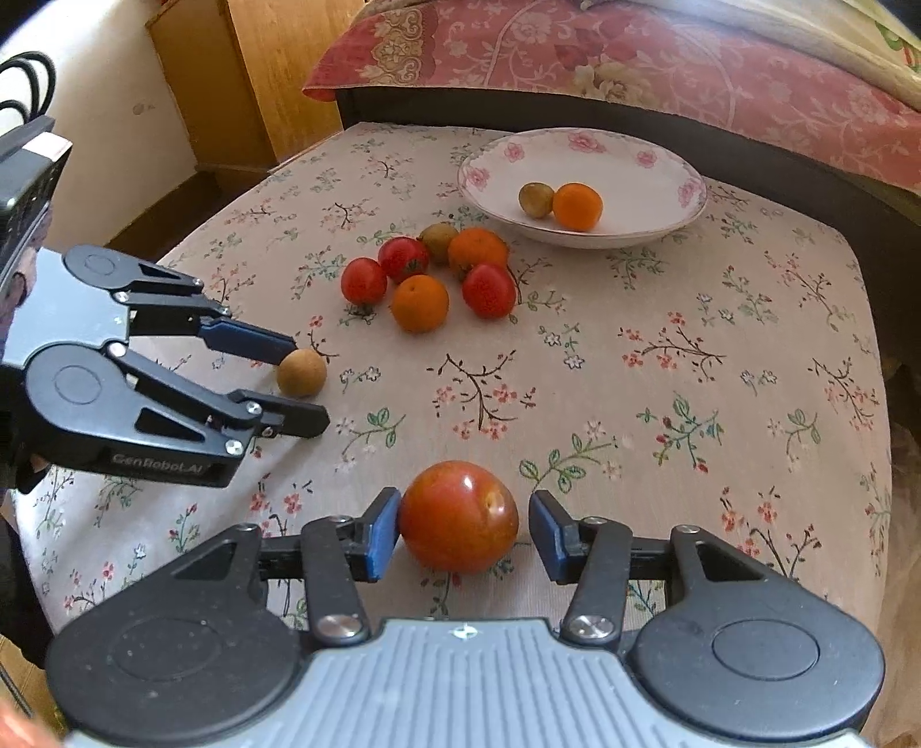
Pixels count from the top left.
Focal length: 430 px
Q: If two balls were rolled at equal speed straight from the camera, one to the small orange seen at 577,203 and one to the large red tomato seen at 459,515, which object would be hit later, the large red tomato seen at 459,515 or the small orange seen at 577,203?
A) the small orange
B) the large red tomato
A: A
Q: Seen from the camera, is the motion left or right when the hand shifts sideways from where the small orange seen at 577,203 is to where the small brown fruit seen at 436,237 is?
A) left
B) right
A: A
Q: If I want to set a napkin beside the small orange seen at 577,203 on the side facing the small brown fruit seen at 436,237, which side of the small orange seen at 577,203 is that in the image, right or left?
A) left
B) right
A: A
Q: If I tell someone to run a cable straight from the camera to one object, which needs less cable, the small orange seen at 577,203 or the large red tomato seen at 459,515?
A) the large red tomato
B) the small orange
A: A
